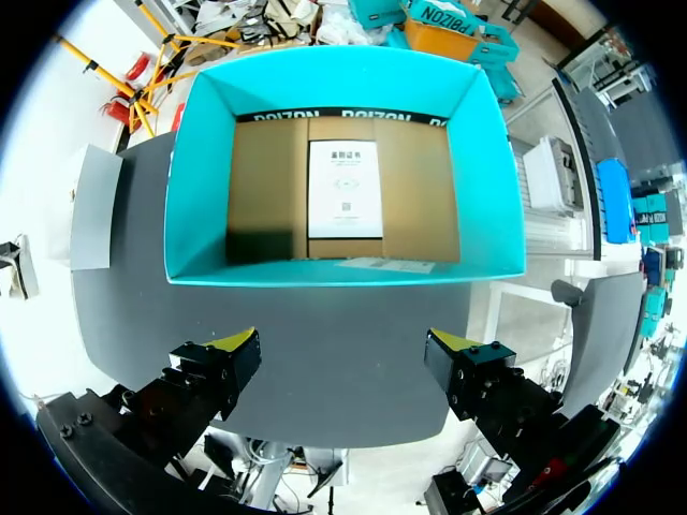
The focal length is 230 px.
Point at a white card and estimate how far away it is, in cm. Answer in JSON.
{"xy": [344, 188], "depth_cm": 34.5}
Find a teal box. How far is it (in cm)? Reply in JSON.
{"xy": [344, 97], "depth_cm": 28.6}
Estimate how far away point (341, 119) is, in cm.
34.0
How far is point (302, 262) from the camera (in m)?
0.32
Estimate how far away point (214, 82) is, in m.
0.21
